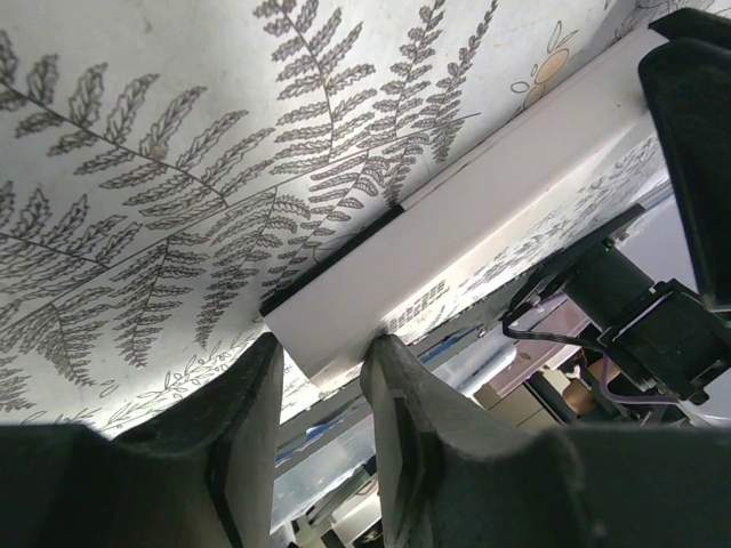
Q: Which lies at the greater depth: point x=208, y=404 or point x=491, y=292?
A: point x=491, y=292
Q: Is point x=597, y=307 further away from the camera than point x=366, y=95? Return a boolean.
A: true
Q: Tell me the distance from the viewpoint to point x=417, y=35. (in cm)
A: 9.5
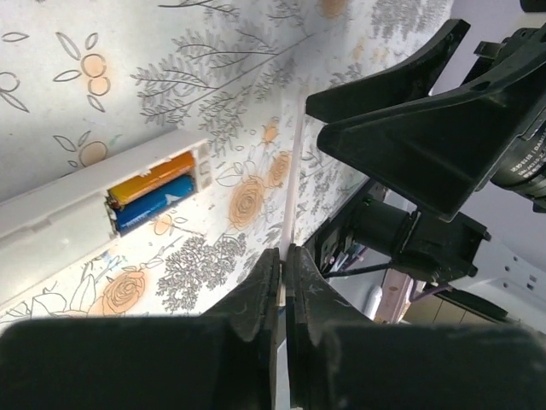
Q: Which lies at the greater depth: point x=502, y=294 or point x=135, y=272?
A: point x=502, y=294
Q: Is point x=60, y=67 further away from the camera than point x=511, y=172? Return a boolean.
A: false
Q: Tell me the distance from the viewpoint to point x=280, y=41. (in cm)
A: 24.0
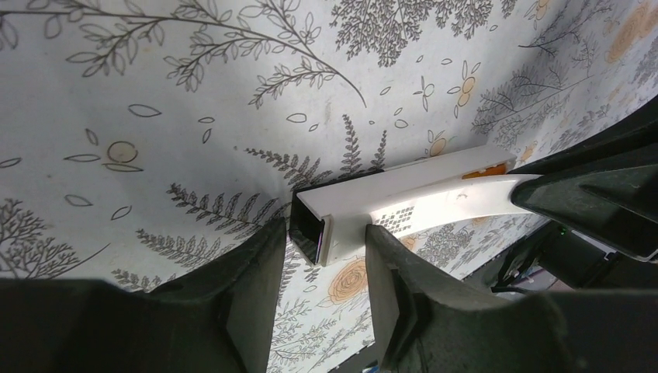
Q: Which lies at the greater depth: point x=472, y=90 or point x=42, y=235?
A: point x=472, y=90
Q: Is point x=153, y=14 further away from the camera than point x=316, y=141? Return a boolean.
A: false
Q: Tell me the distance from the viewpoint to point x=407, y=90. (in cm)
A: 15.2
